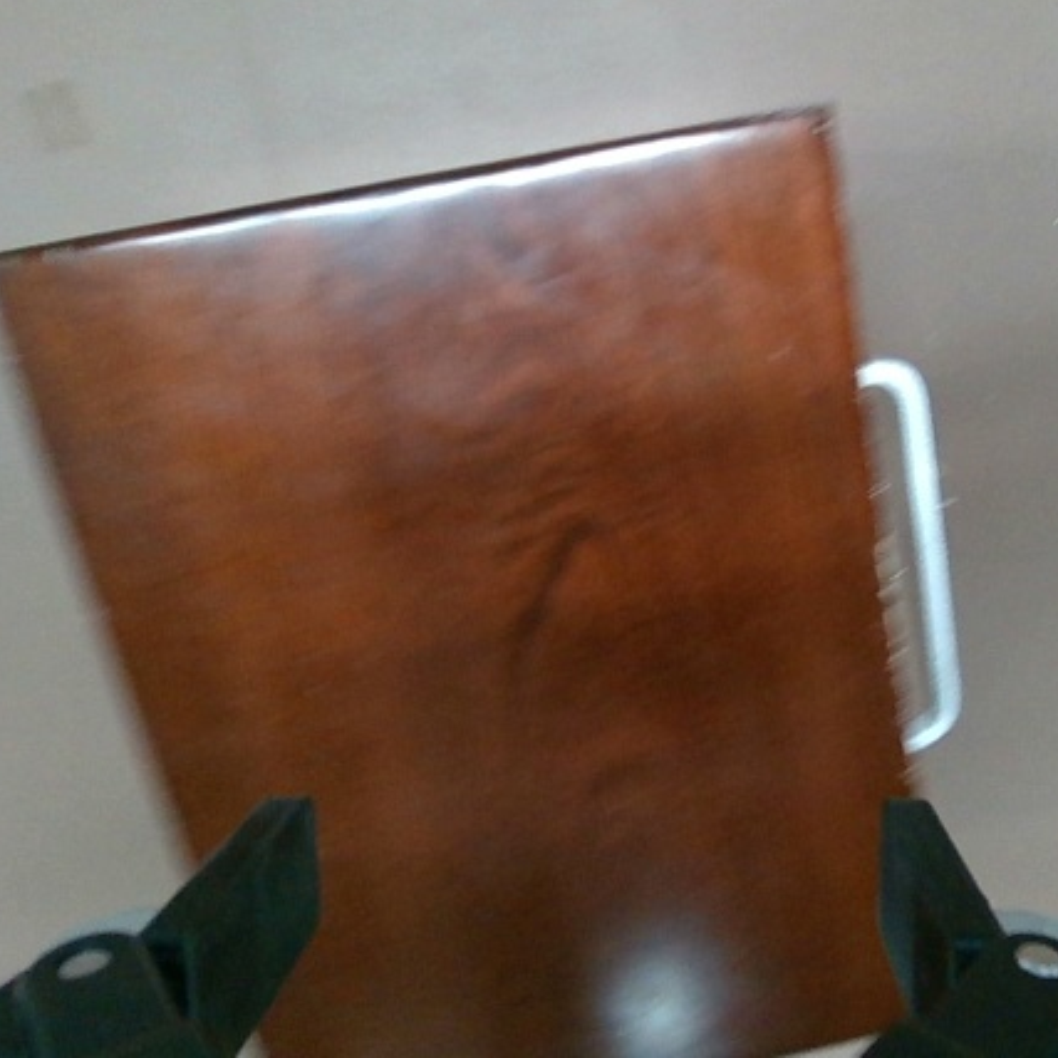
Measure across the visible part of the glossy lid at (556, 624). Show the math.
Real span ≈ 24.8 cm
Edges: (134, 701), (875, 567)
Span in pixels = √((875 − 134)² + (701 − 567)²) = 753 px
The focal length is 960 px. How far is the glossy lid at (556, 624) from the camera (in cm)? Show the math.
Distance from the camera = focal length × real span / span in pixels = 960 × 24.8 / 753 = 31.6 cm
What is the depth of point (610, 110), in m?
0.481
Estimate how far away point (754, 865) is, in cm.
34.8
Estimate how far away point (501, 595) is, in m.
0.314
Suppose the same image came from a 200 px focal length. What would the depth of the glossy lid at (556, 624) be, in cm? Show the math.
Distance from the camera = focal length × real span / span in pixels = 200 × 24.8 / 753 = 6.6 cm
